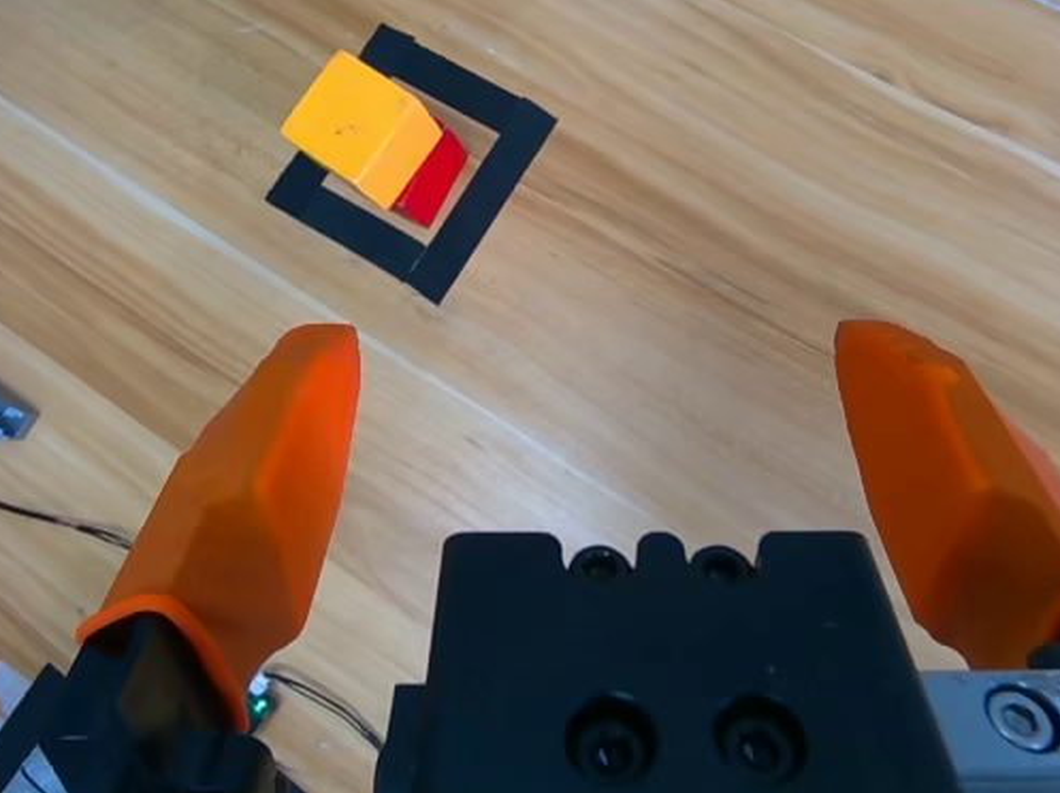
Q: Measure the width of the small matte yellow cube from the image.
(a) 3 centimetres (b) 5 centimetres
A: (b)
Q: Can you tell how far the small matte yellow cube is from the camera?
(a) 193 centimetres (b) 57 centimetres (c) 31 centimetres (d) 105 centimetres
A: (c)
